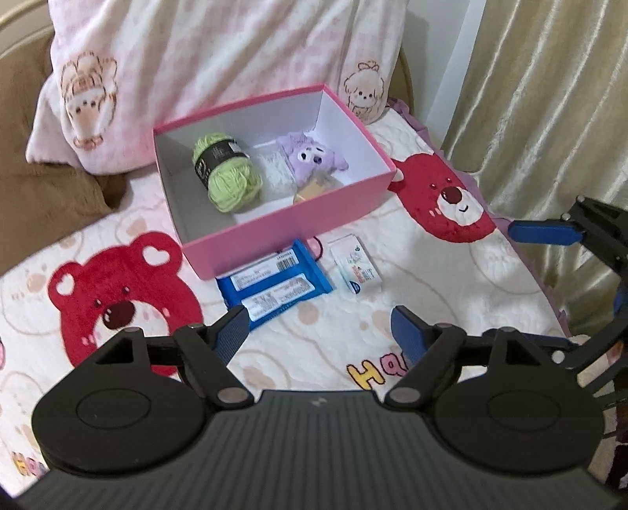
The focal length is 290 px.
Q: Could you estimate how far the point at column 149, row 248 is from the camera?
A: around 37.0 cm
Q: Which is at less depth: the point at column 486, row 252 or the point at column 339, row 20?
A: the point at column 339, row 20
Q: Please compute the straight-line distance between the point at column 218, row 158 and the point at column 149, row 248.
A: around 16.1 cm
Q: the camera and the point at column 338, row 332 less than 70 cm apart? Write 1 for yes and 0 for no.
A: 1
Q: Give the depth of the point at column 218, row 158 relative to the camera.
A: around 37.1 cm
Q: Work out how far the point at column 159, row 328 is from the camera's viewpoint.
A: around 32.2 cm
